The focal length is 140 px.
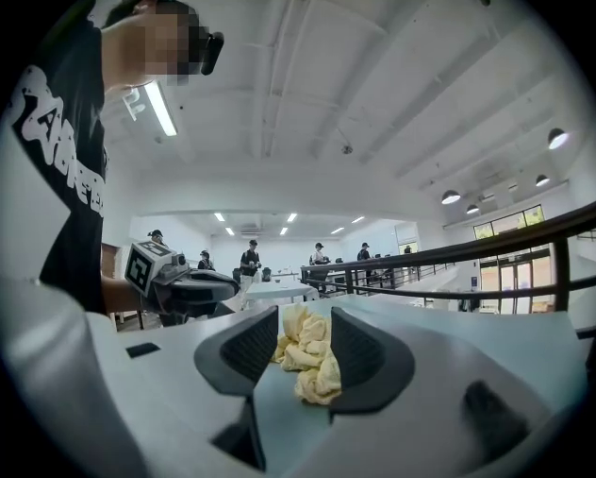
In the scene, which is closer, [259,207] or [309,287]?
[309,287]

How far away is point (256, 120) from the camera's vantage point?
198.6 cm

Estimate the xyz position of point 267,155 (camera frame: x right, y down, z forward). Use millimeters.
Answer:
(-719, -1932, 3014)

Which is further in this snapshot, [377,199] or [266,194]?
[377,199]

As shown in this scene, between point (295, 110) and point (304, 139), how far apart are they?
2.472 ft

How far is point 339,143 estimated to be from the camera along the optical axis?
2.845 m

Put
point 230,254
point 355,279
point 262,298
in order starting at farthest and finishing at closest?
1. point 230,254
2. point 355,279
3. point 262,298

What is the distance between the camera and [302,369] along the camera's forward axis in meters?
0.260

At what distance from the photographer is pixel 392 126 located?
8.010 ft

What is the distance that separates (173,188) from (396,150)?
5571 millimetres

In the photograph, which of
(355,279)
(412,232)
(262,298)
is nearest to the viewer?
(262,298)

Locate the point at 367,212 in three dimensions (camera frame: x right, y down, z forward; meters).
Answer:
(1.913, -0.748, 3.673)

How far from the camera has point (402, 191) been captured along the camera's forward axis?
430.3 centimetres

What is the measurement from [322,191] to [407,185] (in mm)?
3876

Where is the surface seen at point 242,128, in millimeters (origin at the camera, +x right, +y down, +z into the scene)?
(-1072, -2103, 2263)

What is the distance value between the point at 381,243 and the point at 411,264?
5367 mm

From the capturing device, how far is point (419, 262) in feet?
1.982

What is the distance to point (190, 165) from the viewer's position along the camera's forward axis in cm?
258.0

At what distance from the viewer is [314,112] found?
2.195 m

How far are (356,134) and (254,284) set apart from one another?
3.909m

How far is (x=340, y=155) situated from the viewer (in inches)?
134.67

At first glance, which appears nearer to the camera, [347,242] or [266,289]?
[266,289]

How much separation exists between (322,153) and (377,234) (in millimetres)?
4058
